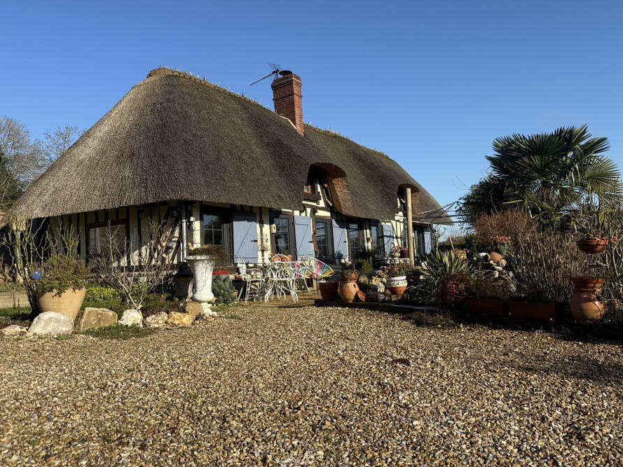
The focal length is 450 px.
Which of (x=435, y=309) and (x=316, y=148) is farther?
(x=316, y=148)

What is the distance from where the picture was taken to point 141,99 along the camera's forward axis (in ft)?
35.0

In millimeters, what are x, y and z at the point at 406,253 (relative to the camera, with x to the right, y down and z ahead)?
(2451, 526, 11876)

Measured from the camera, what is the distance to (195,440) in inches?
100

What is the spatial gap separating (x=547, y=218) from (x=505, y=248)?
80.7 inches

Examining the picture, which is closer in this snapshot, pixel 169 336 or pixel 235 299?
pixel 169 336

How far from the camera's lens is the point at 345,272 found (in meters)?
8.03

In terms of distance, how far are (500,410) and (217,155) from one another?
25.7 feet

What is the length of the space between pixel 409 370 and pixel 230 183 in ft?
20.2

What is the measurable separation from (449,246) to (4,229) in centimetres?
1443

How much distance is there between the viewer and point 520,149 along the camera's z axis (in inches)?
563

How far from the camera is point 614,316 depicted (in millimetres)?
4959

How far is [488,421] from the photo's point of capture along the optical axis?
2.75 meters

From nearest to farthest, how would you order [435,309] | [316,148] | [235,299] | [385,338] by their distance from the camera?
[385,338]
[435,309]
[235,299]
[316,148]

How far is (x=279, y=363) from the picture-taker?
13.7 feet

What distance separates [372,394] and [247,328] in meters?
3.12

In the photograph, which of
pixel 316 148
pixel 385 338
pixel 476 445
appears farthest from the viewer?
pixel 316 148

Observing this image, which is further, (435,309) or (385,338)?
(435,309)

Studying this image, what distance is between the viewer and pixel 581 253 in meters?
5.73

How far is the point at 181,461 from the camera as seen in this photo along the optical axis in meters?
2.30

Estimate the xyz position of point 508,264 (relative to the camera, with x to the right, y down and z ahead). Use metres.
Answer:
(3.58, 0.56, 8.39)

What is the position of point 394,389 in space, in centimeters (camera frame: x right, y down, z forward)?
(61, 115, 336)

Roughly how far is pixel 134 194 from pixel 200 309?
275 cm
